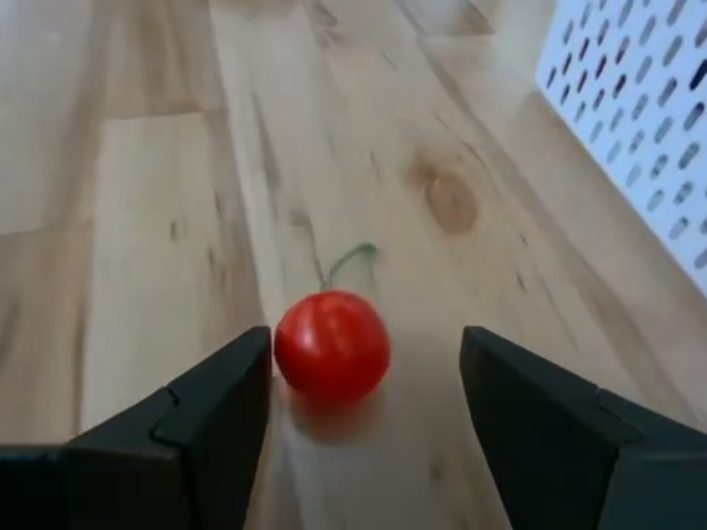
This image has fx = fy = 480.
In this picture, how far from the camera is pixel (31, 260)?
About 12.8 cm.
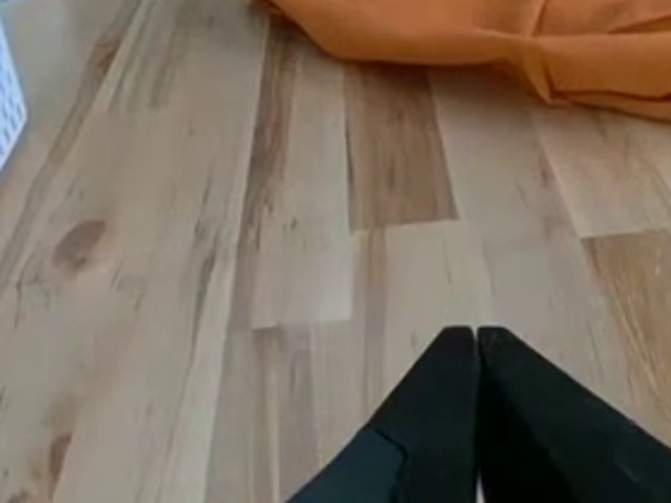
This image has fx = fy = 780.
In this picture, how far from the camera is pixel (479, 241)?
About 29.8 cm.
